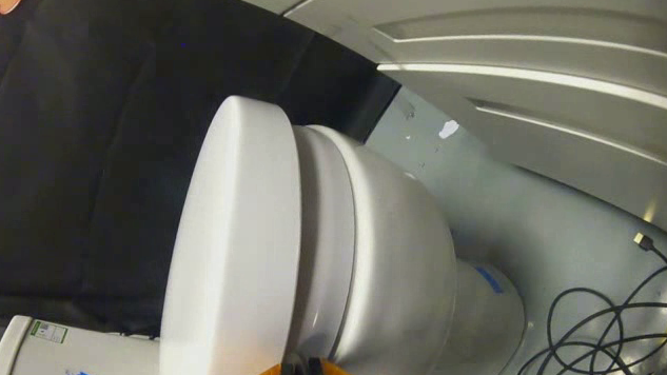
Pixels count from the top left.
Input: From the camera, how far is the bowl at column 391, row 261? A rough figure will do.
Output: ~6 inches
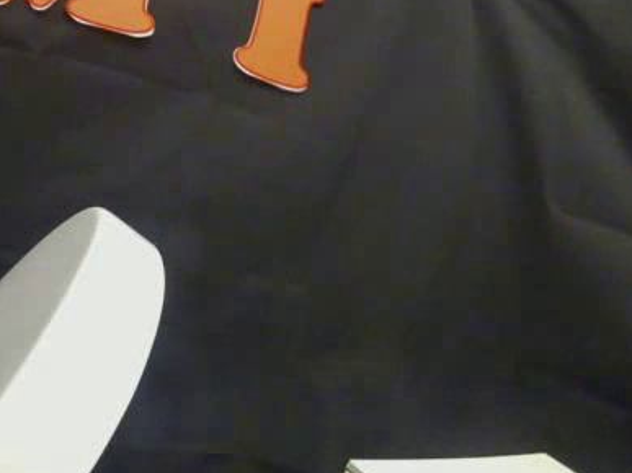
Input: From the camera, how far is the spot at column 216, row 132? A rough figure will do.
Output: ~44 inches
